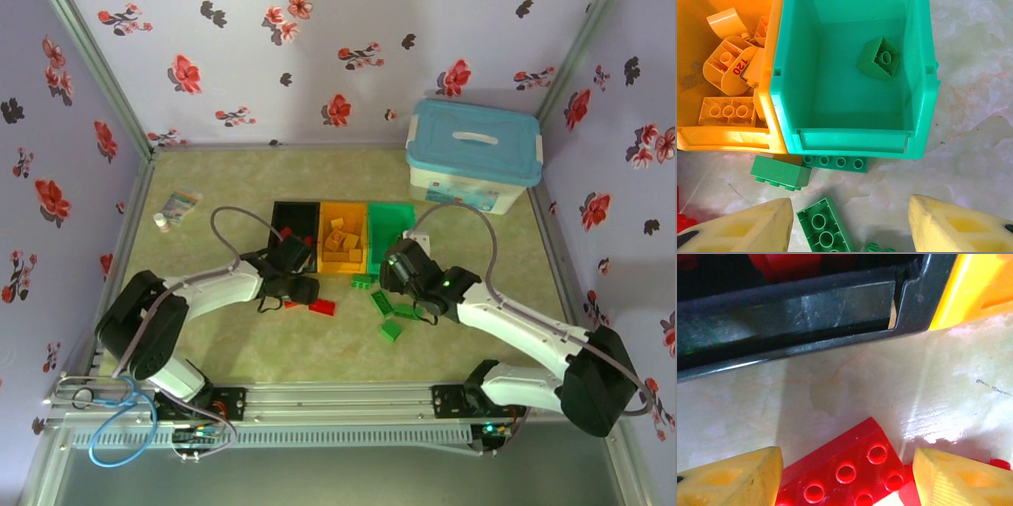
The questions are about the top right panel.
The orange bin at (729, 137) sits on which side of the fingers, left or right? Return JSON. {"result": "left"}
If I wanted my jaws lined up with the green bin at (855, 141), how far would I slide sideways, in cm? Return JSON. Use signs: + is right. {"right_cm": 0.6}
What is the forward (approach-axis) distance from the jaw tips to the orange bin at (729, 137), in cm? Return JSON. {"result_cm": 10.0}
